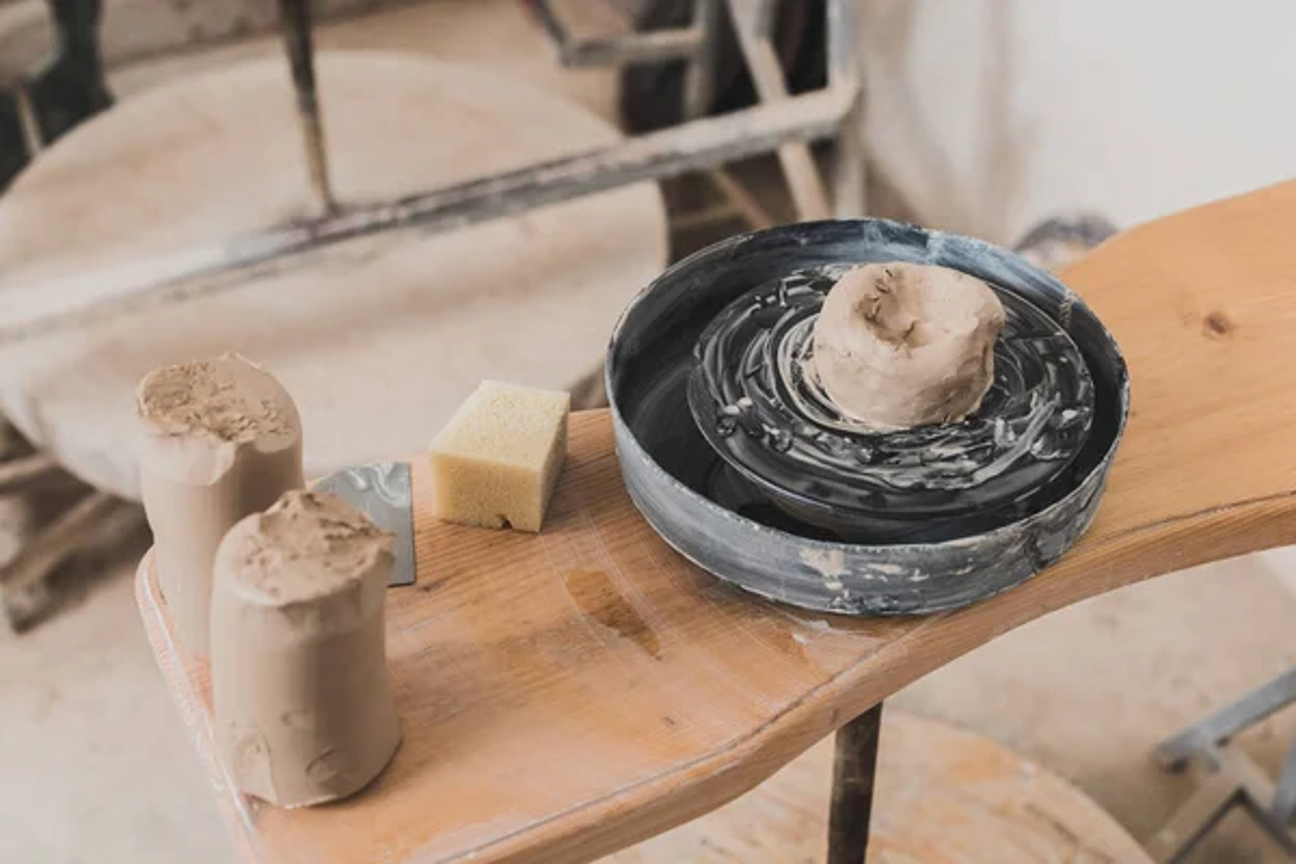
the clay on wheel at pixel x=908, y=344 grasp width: 0.12 m.
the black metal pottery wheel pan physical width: 0.30 m.
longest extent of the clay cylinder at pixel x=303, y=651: 0.17 m.
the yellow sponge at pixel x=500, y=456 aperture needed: 0.08 m.
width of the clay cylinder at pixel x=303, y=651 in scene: 0.09 m.
